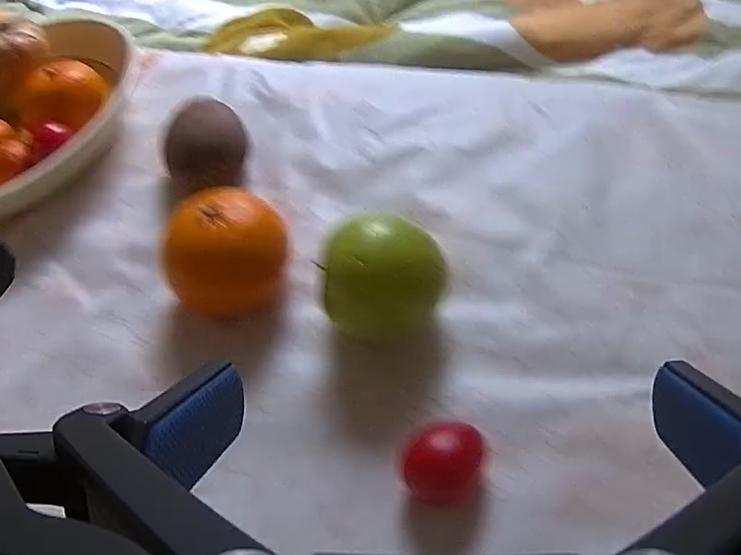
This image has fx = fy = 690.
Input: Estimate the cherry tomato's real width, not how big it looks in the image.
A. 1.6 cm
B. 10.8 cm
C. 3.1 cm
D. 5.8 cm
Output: C. 3.1 cm
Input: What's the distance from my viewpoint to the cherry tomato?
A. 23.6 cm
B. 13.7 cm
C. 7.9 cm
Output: A. 23.6 cm
